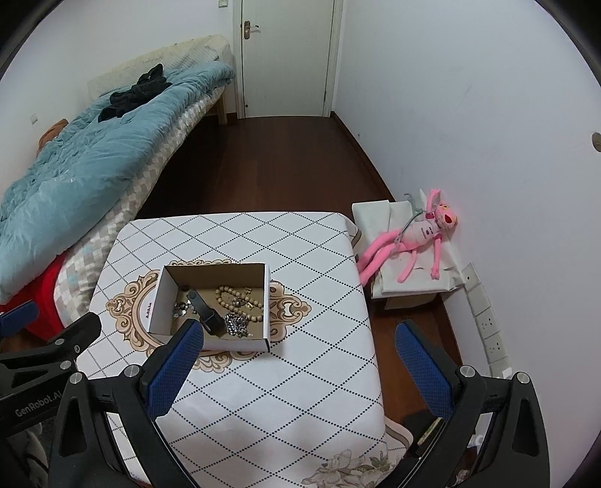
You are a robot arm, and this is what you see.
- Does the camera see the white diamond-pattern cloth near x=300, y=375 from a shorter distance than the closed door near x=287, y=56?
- yes
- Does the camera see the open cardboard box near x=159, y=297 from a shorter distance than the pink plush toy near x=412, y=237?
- yes
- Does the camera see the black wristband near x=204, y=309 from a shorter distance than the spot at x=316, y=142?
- yes
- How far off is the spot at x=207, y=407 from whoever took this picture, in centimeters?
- 26.4 cm
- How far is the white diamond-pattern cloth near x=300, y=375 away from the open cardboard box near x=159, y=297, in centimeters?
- 24.2 cm
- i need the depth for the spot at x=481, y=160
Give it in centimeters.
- 50.1 cm
